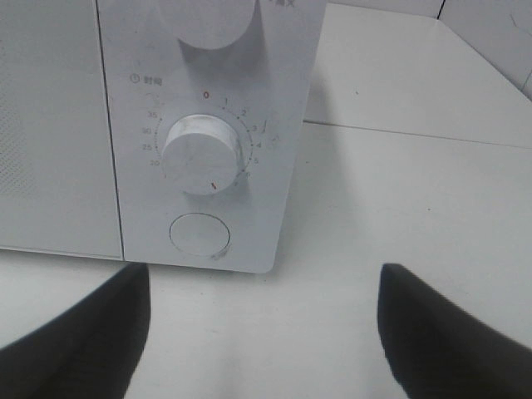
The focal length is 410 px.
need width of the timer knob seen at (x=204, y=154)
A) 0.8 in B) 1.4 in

B

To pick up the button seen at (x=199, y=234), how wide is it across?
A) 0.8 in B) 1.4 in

B

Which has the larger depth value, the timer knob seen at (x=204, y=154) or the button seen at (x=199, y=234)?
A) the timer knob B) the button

B

